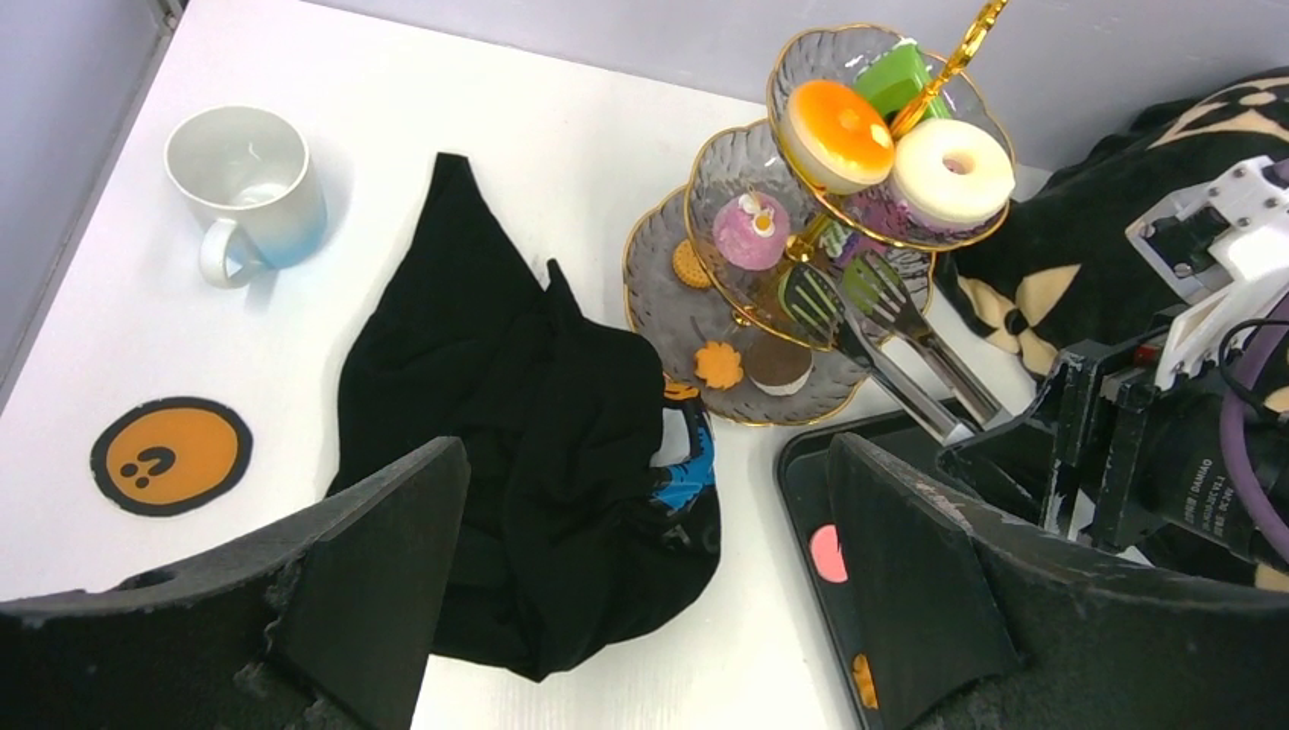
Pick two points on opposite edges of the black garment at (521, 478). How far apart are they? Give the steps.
True span: about 30.3 cm
Edges: (367, 321), (665, 624)
Span in pixels = sqrt((665 - 367)^2 + (624 - 321)^2) = 425 px
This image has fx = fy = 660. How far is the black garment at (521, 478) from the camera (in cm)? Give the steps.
Depth = focal length * true span / span in pixels = 660 * 30.3 / 425 = 47.1 cm
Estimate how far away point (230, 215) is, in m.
0.427
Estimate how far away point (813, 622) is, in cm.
50.6
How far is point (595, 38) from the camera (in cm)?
63.5
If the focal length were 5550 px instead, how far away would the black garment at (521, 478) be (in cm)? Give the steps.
Depth = focal length * true span / span in pixels = 5550 * 30.3 / 425 = 395.7 cm
